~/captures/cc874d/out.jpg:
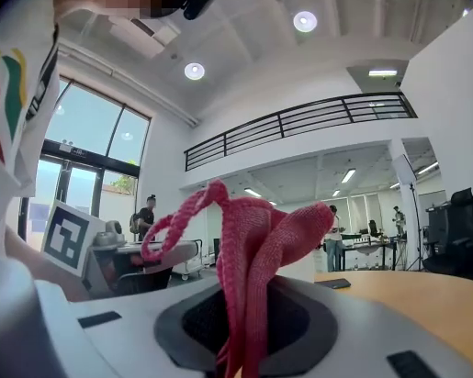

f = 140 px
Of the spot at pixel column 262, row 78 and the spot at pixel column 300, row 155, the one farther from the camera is the spot at pixel column 262, row 78.
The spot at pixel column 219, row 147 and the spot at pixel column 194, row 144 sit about 1.32 m from each other.
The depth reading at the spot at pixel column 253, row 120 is 3.72 m.
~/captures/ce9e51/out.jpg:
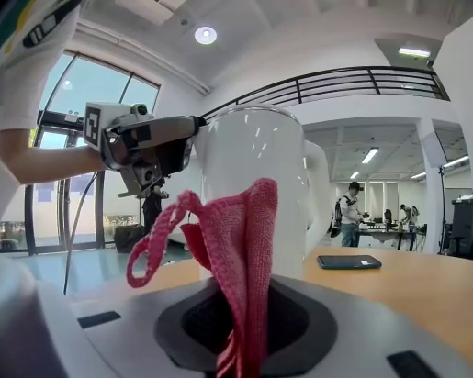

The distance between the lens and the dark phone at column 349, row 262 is 0.28 m.
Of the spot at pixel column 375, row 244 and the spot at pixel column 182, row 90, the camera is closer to the spot at pixel column 375, row 244.
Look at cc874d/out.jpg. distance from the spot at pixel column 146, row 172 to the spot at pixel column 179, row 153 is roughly 1.42 m
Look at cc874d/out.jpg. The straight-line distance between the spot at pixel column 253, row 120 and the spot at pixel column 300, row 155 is 1.73 m.
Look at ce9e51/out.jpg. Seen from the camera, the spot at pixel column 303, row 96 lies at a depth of 2.60 m.
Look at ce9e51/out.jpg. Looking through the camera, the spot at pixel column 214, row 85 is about 4.35 m away.
